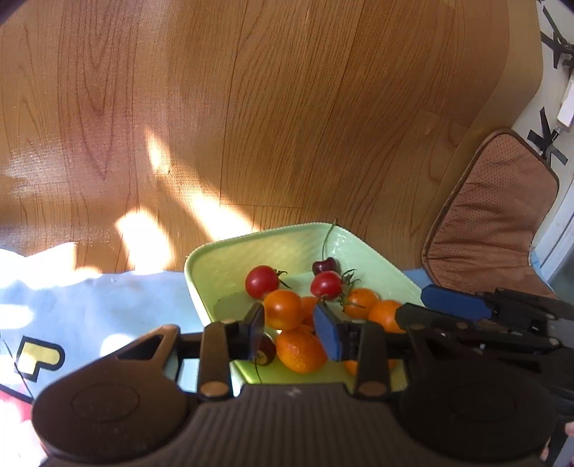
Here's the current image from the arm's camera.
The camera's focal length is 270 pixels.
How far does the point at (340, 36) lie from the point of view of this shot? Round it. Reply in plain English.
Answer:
Along the camera's viewing axis, the point at (340, 36) is 16 centimeters out.
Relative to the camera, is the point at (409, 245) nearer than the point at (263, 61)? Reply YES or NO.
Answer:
NO
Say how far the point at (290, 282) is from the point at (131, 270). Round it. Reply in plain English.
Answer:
Measured in 3D, the distance from the point at (290, 282) to the point at (131, 270) is 17 centimeters.
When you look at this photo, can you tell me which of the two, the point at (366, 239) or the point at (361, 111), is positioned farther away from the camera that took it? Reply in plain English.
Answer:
From the camera's viewpoint, the farther of the point at (366, 239) and the point at (361, 111) is the point at (366, 239).
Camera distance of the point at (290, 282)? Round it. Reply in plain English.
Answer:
Along the camera's viewing axis, the point at (290, 282) is 27 centimeters out.
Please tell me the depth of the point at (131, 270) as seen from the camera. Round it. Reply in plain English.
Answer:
The point at (131, 270) has a depth from the camera of 24 centimeters.
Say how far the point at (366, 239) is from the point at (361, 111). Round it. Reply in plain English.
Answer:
The point at (366, 239) and the point at (361, 111) sit about 17 centimeters from each other.
